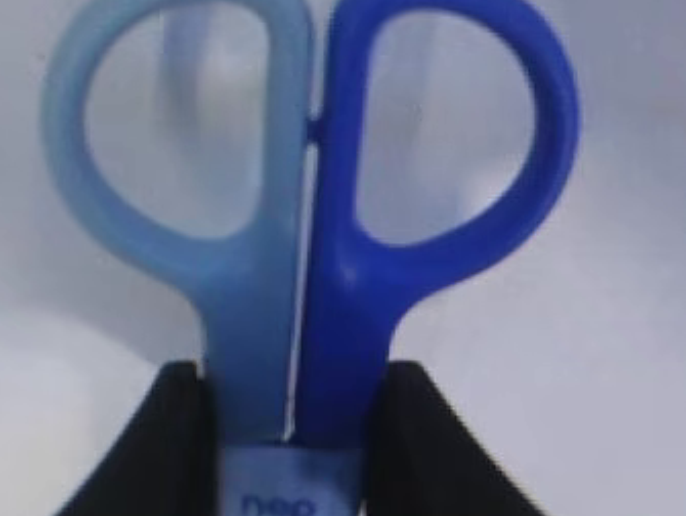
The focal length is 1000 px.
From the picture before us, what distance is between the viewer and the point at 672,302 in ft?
0.460

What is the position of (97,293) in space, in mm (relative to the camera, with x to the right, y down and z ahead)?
(-33, 5, 134)

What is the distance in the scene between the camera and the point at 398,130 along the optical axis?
126 mm

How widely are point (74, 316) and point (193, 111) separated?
3.4 centimetres

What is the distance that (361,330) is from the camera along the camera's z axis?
0.352 feet

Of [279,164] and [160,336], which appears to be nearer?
[279,164]

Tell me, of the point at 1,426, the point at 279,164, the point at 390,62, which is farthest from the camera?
the point at 1,426

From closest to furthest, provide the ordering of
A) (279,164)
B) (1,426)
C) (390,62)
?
(279,164) → (390,62) → (1,426)

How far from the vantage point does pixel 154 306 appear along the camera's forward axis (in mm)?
135

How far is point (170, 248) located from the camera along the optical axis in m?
0.105

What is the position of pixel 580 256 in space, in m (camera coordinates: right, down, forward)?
(0.032, 0.000, 0.136)

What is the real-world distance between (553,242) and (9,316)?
2.90 inches

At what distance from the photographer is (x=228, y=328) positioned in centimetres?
10.8

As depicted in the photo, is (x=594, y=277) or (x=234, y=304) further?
(x=594, y=277)

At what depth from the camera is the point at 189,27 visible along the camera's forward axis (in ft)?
0.387

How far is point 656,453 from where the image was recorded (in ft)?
0.500

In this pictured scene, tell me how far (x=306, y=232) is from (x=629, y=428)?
6.8 centimetres

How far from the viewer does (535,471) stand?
0.501ft

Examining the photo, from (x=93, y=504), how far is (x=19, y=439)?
6.3 centimetres

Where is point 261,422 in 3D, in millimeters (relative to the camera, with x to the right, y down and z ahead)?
(-9, 18, 112)

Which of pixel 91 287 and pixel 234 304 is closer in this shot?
pixel 234 304

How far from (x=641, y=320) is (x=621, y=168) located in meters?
0.023

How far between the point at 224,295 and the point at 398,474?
2.6 centimetres
